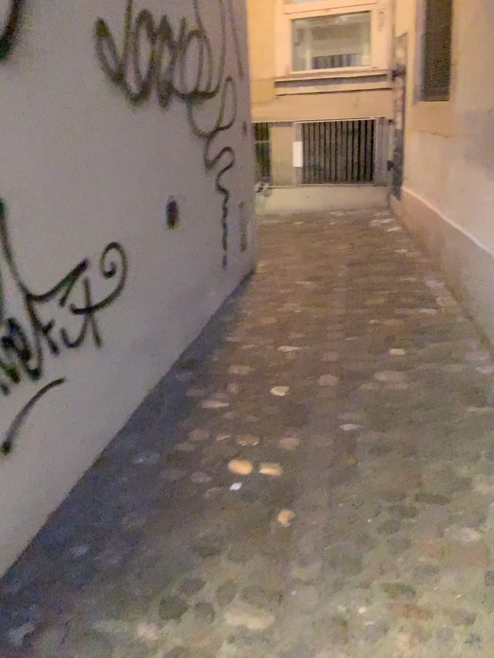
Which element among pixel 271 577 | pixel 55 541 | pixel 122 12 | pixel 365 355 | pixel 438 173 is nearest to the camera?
pixel 271 577

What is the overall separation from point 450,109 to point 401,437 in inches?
77.2

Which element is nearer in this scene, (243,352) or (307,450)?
(307,450)

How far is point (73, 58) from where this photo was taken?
1965 millimetres

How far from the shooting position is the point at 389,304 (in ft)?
11.5

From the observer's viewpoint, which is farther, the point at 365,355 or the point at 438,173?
the point at 438,173

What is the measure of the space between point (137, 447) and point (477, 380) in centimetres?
140

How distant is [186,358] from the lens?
2.98 m

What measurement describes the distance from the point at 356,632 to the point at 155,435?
41.9 inches

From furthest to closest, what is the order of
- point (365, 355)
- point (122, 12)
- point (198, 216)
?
1. point (198, 216)
2. point (365, 355)
3. point (122, 12)

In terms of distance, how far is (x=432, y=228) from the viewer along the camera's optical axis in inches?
163

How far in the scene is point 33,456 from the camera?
1898 millimetres

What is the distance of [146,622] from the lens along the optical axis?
5.35ft

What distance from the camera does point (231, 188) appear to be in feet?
11.9

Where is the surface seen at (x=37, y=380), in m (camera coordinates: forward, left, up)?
(1.90, 0.62, -0.15)

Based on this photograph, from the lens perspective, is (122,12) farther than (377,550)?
Yes

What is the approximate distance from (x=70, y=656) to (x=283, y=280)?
2.74 metres

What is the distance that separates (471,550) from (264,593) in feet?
1.92

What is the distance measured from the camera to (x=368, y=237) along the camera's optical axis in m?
4.83

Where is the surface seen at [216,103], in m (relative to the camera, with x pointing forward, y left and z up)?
(3.35, 0.16, 1.18)

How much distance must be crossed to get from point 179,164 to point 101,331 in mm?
993

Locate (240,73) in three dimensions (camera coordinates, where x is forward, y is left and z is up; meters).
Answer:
(3.72, 0.04, 1.49)

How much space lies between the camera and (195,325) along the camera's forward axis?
3198 mm
